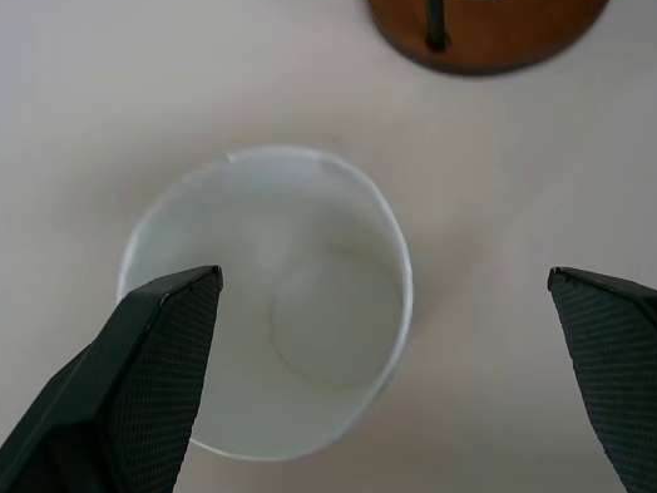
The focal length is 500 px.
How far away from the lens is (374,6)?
0.214 meters

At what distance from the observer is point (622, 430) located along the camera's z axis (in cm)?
7.9

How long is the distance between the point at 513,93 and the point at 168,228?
0.151 m

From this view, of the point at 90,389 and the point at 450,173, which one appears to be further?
the point at 450,173

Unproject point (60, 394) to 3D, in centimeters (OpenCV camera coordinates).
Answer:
(-3.3, 1.8, 6.1)

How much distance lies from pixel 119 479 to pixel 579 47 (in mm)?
219

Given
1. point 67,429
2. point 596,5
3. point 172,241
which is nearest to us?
point 67,429

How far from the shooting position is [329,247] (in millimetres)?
191

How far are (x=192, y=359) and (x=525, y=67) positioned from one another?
0.180 meters

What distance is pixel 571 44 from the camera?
0.196 metres

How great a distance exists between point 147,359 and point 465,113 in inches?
6.87

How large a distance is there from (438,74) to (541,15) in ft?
0.149

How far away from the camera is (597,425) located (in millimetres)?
87

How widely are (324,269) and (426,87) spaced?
0.090m

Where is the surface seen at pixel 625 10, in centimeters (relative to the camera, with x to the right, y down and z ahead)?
(12.0, -9.6, 19.6)

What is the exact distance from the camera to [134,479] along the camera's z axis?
0.214 ft

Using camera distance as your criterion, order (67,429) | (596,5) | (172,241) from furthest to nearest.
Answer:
(596,5) → (172,241) → (67,429)

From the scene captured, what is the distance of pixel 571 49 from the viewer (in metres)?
0.199

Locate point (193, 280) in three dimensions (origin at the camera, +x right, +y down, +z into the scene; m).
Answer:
(-0.024, 0.006, 0.090)

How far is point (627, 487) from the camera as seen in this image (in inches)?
3.04

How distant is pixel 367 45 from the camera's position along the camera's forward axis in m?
0.221

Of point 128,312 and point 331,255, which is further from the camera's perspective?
point 331,255
